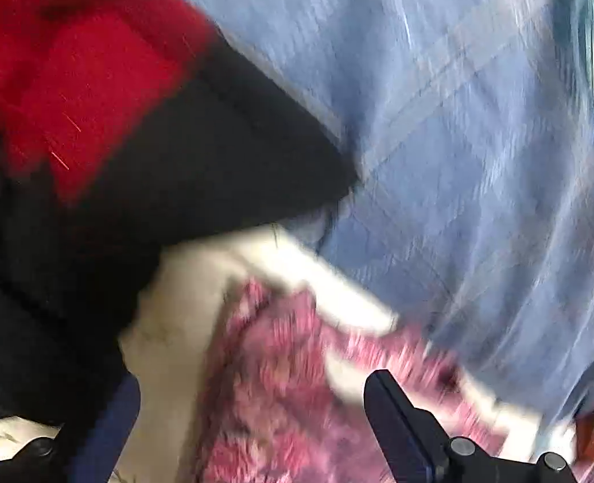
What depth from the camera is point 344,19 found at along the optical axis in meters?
0.143

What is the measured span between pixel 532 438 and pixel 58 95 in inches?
28.11

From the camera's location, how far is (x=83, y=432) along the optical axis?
0.207 feet

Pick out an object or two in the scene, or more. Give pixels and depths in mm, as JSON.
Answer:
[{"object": "cream leaf-print sheet", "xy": [166, 273], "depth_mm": 163}]

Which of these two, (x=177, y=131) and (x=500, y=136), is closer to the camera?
(x=177, y=131)

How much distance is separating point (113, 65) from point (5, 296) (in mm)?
104

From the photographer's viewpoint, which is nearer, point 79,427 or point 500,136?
point 79,427

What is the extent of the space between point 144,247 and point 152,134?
5.0cm

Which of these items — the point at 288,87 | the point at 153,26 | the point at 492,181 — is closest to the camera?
the point at 153,26

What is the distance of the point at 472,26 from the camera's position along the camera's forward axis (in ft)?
0.476

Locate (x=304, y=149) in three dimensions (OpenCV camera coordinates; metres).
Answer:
(0.004, -0.048, 0.179)

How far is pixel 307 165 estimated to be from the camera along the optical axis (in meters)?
0.184

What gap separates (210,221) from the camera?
0.542 ft

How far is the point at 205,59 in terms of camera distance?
0.140 metres

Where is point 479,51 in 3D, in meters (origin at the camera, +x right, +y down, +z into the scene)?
(0.102, -0.106, 0.155)

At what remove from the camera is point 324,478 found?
0.497 ft

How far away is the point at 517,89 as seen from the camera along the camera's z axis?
16.9 cm

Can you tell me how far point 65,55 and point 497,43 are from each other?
211mm
